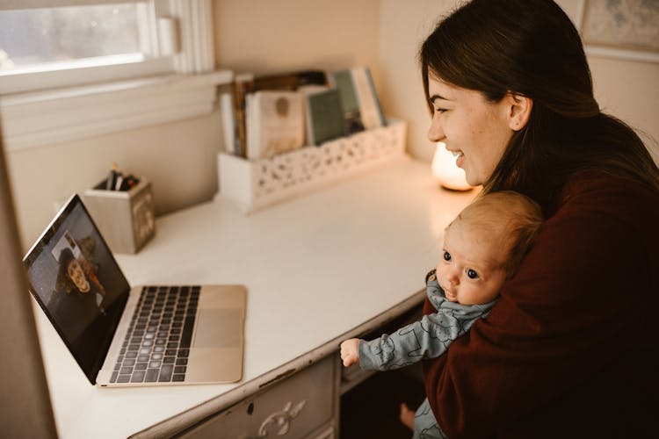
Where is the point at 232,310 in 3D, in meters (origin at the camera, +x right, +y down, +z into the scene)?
(-0.19, 0.18, 1.15)

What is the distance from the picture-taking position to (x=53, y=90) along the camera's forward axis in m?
1.30

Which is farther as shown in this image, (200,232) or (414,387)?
(414,387)

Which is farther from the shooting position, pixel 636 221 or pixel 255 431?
pixel 255 431

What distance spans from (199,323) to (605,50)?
124cm

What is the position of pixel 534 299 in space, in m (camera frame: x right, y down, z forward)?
(0.28, 0.11, 0.80)

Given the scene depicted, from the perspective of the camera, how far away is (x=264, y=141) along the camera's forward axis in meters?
1.58

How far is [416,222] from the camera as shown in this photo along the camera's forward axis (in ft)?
5.11

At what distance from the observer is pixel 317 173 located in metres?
1.71

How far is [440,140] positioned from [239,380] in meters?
0.57

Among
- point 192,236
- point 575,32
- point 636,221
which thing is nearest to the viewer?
point 636,221

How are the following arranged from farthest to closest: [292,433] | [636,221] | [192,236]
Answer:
[192,236] > [292,433] > [636,221]

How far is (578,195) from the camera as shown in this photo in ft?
2.79

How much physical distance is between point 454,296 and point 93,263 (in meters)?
0.68

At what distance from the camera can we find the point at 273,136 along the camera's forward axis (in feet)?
5.23

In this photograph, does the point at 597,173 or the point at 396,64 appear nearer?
the point at 597,173

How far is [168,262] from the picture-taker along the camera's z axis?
1326 millimetres

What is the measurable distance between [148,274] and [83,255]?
0.20 metres

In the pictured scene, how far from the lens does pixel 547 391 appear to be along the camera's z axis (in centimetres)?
81

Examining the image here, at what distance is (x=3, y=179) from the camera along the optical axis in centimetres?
46

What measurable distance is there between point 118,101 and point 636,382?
1.21 metres

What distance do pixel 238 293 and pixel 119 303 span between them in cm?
24

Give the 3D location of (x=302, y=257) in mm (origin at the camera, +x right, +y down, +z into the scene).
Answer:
(-63, 90, 1362)
